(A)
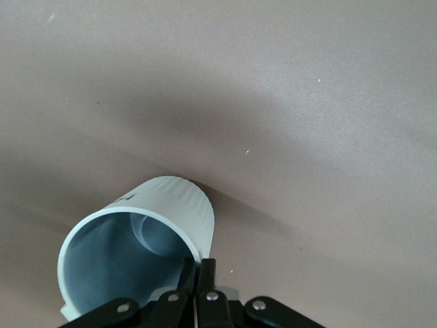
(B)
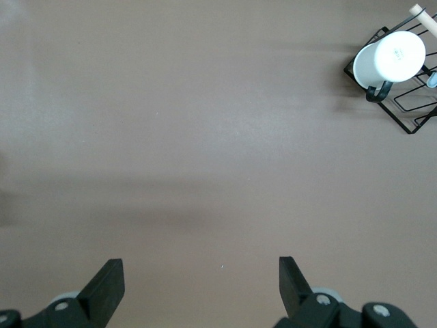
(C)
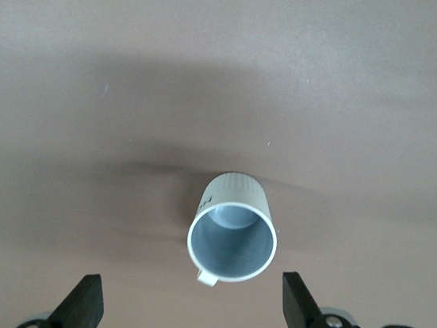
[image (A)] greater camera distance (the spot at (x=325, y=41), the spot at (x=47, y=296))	The spot at (x=47, y=296)
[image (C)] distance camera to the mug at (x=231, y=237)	367mm
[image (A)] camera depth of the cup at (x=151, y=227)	243mm
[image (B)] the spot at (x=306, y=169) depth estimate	628mm
